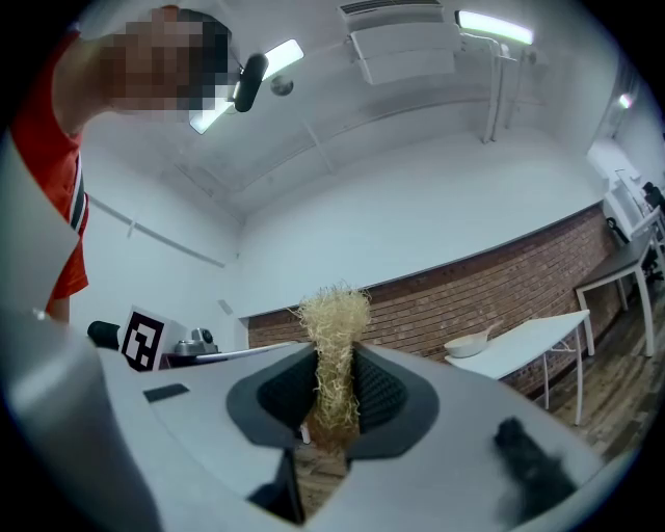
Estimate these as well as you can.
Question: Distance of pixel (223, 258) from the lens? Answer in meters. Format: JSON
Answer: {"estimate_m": 1.975}

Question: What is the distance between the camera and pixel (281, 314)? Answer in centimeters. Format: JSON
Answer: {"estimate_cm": 172.8}

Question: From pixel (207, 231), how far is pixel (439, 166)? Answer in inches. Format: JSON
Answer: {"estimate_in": 121.4}

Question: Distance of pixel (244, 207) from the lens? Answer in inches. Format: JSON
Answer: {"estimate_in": 90.9}

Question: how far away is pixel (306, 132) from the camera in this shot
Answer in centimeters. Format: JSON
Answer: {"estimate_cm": 157.1}

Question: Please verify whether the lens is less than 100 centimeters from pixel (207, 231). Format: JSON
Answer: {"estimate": false}

